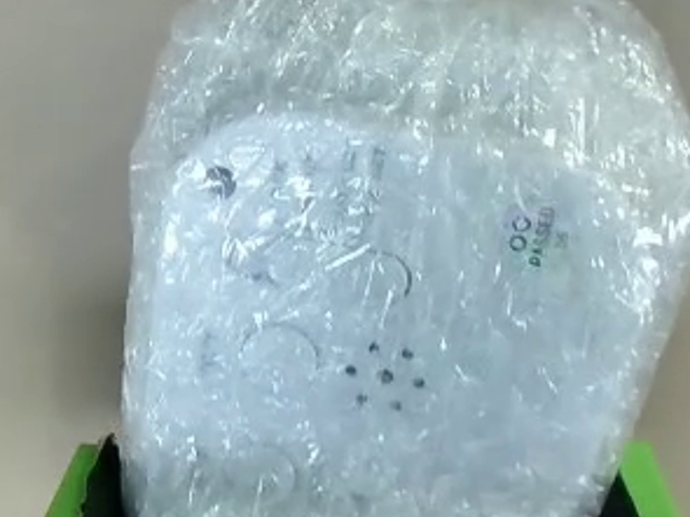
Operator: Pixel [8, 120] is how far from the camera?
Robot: 0.161 metres.
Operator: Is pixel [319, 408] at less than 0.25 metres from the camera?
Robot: Yes.
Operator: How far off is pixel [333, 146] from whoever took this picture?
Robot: 0.107 metres.
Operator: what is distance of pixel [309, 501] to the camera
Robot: 0.126 metres.
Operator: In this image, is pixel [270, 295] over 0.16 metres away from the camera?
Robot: No.
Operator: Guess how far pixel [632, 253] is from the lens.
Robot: 0.109 metres.
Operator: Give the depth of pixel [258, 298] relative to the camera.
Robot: 0.114 metres.
